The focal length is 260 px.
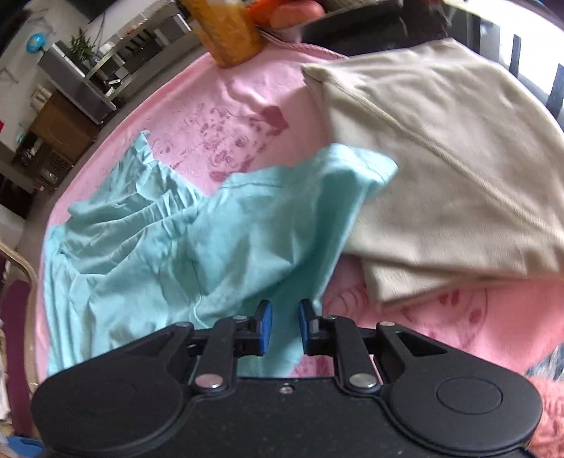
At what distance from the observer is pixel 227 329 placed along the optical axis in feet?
0.285

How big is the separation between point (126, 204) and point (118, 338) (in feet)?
0.549

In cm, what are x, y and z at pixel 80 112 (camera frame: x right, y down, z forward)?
(-177.7, -112.1, 150.4)

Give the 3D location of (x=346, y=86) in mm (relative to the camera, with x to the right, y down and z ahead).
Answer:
(46, -124, 177)

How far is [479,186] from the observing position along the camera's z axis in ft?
0.409

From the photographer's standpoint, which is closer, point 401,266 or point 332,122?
point 401,266

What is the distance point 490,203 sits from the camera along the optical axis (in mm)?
120

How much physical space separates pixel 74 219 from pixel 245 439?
0.478 m

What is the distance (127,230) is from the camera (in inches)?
10.34

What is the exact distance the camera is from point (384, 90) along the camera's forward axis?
0.163m

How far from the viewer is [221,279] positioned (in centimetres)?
18.1

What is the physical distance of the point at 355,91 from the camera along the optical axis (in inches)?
6.78

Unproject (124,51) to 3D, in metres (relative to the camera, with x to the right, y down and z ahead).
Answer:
(-1.342, -1.582, 1.390)

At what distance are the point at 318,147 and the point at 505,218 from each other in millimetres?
154

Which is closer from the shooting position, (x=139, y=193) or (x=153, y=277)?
(x=153, y=277)

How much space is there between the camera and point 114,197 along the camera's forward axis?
1.026 feet

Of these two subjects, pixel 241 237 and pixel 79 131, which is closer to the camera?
pixel 241 237

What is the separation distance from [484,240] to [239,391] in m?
0.144

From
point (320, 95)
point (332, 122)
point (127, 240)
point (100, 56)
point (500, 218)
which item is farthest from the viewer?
point (100, 56)

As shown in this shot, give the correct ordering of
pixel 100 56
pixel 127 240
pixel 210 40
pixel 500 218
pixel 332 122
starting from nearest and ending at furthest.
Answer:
pixel 500 218
pixel 332 122
pixel 127 240
pixel 210 40
pixel 100 56

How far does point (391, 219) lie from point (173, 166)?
255 millimetres

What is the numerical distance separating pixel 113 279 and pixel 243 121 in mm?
219

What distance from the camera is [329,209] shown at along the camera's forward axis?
148 millimetres
